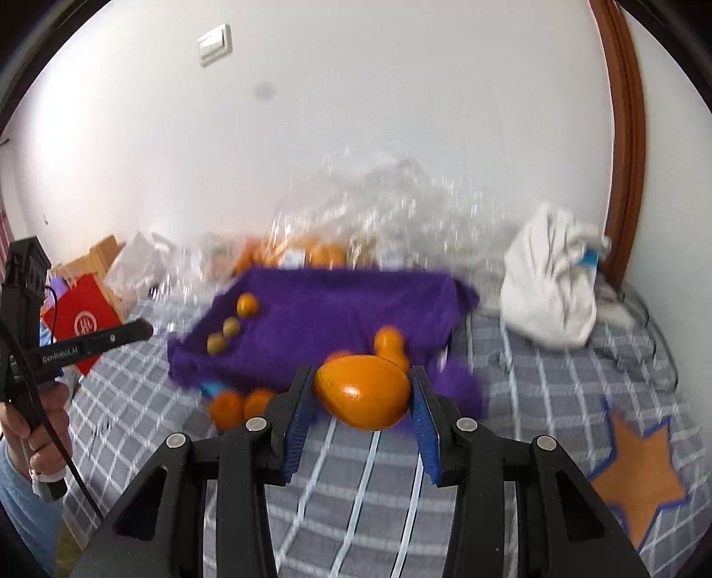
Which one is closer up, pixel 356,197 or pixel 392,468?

Pixel 392,468.

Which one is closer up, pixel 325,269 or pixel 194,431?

Pixel 194,431.

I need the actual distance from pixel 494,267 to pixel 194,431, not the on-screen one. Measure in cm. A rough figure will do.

47 cm.

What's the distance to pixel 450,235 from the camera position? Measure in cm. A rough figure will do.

43 cm.

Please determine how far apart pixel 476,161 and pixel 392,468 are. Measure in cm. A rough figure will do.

47 cm.

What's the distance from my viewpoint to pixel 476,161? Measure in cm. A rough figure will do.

41 cm.

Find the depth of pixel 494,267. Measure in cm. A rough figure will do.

40 cm.

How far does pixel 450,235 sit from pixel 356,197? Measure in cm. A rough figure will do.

18 cm.

